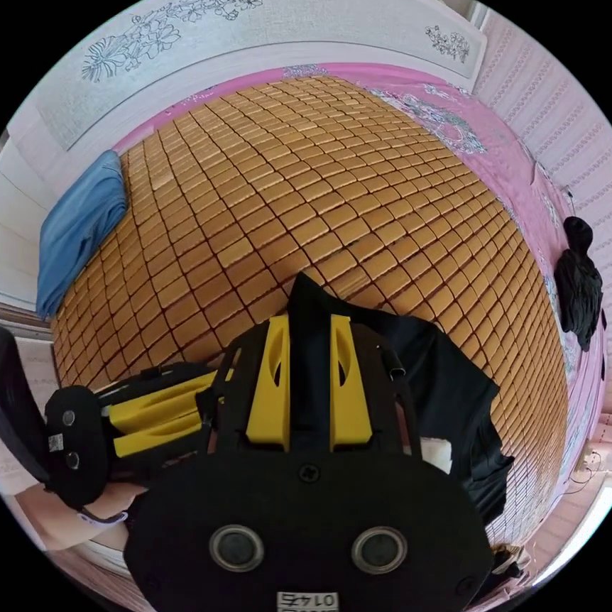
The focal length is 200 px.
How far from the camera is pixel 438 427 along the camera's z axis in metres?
0.126

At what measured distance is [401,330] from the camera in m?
0.143

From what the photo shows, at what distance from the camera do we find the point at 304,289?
0.496 feet

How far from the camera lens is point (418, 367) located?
0.454 ft
